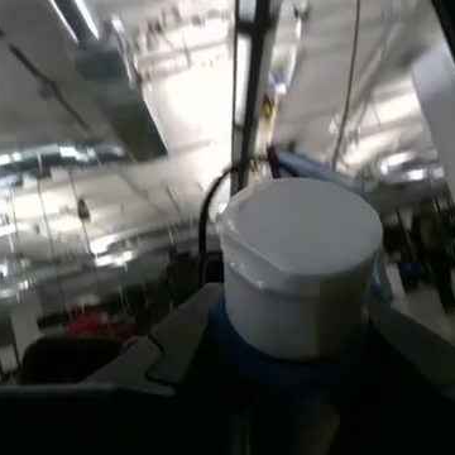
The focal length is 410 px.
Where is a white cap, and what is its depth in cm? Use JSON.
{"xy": [298, 226], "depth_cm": 6.6}
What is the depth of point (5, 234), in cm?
469.5
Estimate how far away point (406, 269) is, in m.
4.634
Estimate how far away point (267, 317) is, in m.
0.066
